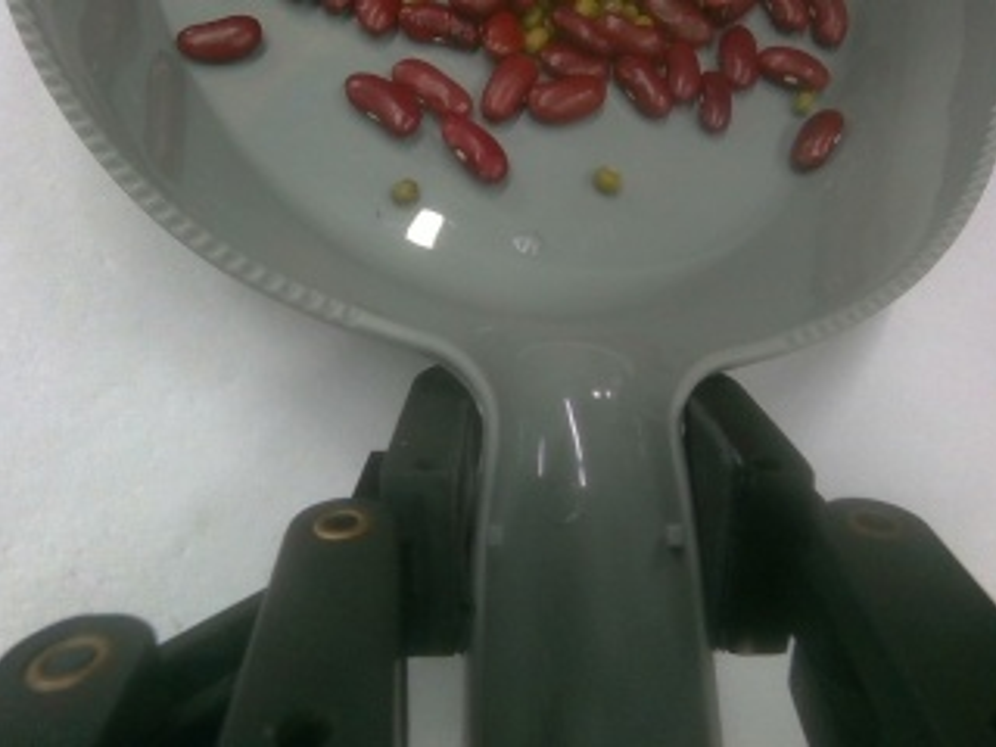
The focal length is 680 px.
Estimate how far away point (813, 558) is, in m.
0.066
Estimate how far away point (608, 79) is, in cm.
13.7
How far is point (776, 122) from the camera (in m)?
0.142
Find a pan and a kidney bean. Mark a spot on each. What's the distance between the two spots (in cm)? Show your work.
Pan: at (580, 291), depth ≈ 11.4 cm
Kidney bean: at (222, 38), depth ≈ 11.2 cm
Difference across the image ≈ 7.3 cm
Depth difference = 11.4 - 11.2 = 0.2 cm
Distance = √(difference across the image² + depth difference²) = √(7.3² + 0.2²) = 7.3 cm
